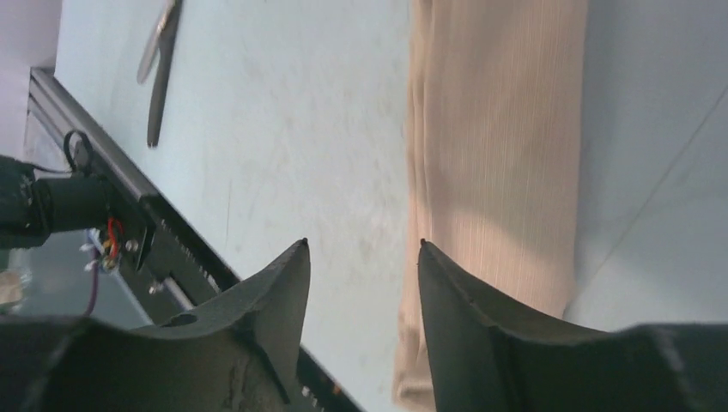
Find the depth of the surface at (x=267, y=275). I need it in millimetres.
105 mm.
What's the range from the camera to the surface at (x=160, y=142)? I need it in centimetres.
38.6 cm.
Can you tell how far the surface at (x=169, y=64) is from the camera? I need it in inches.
14.3 in.
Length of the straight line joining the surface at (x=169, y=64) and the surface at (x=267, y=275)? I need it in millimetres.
347 mm.
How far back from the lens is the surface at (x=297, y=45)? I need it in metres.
0.270 m.
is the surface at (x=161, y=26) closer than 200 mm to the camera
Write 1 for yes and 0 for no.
0
